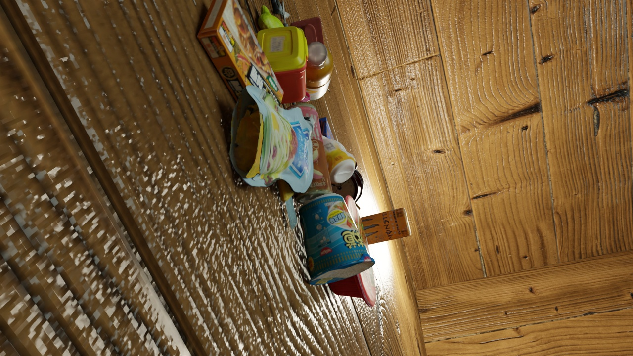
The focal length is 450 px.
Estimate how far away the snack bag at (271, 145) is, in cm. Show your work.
Endpoints: (255, 86), (255, 187)
Real size ≈ 12.2 cm
Apparent size = 187 - 86 = 101 px
Depth = focal length * real size / apparent size = 450 * 12.2 / 101 = 54.4 cm
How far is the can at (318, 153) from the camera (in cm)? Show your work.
Endpoints: (305, 103), (314, 198)
Real size ≈ 14.6 cm
Apparent size = sqrt((314 - 305)^2 + (198 - 103)^2) = 95 px
Depth = focal length * real size / apparent size = 450 * 14.6 / 95 = 69.2 cm
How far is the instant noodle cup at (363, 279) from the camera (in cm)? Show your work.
Endpoints: (353, 199), (335, 294)
Real size ≈ 16.7 cm
Apparent size = sqrt((353 - 335)^2 + (294 - 199)^2) = 97 px
Depth = focal length * real size / apparent size = 450 * 16.7 / 97 = 77.5 cm
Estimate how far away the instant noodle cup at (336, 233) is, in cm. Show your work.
Endpoints: (309, 201), (347, 278)
Real size ≈ 12.4 cm
Apparent size = sqrt((347 - 309)^2 + (278 - 201)^2) = 86 px
Depth = focal length * real size / apparent size = 450 * 12.4 / 86 = 64.9 cm
